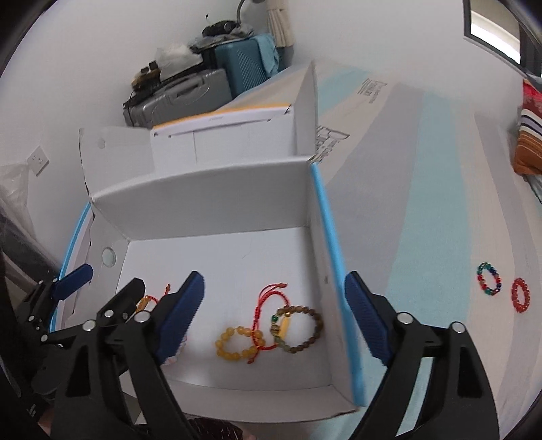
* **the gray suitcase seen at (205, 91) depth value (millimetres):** 704
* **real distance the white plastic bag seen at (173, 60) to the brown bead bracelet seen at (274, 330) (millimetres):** 940
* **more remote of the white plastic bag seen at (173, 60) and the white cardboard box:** white plastic bag
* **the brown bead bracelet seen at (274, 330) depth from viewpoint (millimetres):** 219
